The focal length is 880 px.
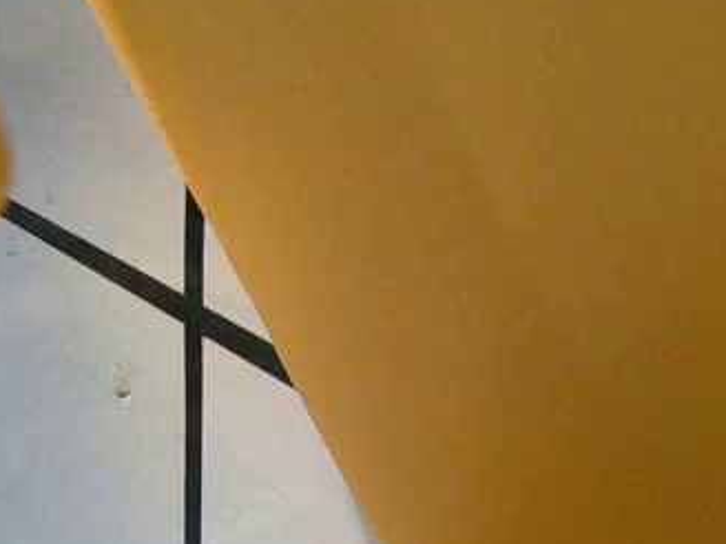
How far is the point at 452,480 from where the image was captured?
0.263 feet

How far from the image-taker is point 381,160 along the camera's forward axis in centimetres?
7.6

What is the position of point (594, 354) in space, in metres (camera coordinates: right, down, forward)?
(0.017, 0.006, 0.065)

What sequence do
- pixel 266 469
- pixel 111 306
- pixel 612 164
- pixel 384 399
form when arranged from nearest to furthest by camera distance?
pixel 612 164
pixel 384 399
pixel 266 469
pixel 111 306

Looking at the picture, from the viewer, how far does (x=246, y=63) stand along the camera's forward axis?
0.280ft

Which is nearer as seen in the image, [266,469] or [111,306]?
[266,469]

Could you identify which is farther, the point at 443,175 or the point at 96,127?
the point at 96,127

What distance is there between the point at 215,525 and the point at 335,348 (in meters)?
0.044

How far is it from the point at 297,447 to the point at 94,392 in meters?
0.049

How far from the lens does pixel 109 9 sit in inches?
3.85

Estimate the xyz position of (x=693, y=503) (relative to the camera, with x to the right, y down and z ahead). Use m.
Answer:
(0.024, 0.017, 0.062)

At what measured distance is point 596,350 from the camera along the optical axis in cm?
6.4

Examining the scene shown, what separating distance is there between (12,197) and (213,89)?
6.7cm

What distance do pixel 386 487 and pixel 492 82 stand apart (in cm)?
4.3

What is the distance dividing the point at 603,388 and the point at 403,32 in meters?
0.031

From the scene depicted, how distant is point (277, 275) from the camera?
92 mm

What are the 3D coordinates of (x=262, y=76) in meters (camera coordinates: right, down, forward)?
(-0.009, -0.018, 0.084)

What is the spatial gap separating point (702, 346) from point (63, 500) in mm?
127

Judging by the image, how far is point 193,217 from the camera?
10.7cm

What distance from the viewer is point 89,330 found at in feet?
0.435

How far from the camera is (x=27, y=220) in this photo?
141mm

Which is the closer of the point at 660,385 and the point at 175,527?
the point at 660,385

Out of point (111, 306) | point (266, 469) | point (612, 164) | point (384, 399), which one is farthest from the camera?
point (111, 306)
